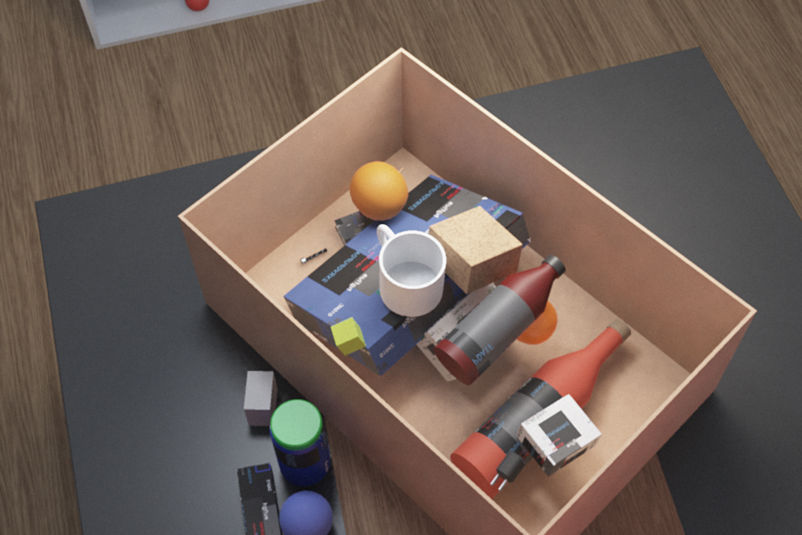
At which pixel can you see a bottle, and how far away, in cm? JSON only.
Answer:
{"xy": [498, 321], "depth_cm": 136.1}

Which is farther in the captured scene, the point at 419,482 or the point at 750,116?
the point at 750,116

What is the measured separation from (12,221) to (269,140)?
1.976 feet

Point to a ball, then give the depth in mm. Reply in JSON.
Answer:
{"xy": [306, 514], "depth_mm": 1359}

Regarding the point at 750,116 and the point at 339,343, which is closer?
the point at 339,343

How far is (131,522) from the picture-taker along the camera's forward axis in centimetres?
142.4

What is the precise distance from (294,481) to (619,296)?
20.00 inches

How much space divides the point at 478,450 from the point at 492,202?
36.0 centimetres

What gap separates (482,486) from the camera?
140.3 cm

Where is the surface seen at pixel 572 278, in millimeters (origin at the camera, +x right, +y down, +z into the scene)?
(247, 16, 1597)

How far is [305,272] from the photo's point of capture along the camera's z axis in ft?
5.293

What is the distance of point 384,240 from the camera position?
4.768 ft

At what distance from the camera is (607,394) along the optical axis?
150.6 cm

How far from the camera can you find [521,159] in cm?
149.3

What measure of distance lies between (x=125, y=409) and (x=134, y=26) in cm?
151.6

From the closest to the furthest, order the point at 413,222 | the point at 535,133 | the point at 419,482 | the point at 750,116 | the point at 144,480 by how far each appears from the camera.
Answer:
the point at 419,482 < the point at 144,480 < the point at 413,222 < the point at 535,133 < the point at 750,116

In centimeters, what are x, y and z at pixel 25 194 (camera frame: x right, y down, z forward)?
(-85.1, -16.6, 251.4)

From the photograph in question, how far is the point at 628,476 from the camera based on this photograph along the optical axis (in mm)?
1410

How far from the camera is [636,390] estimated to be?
4.950 feet
